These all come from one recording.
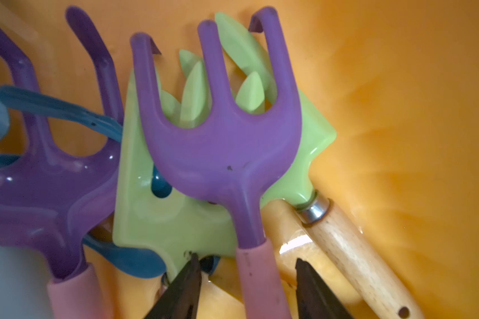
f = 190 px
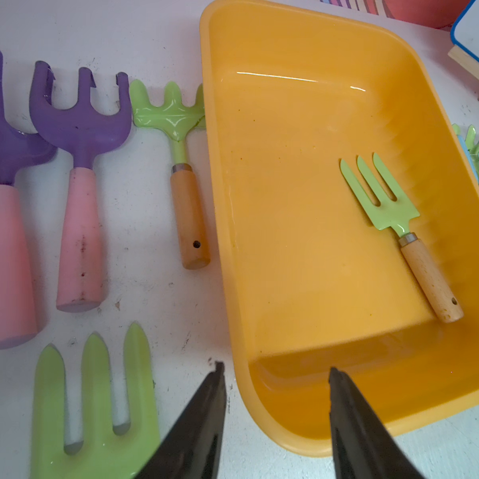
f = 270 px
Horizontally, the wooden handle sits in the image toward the right.
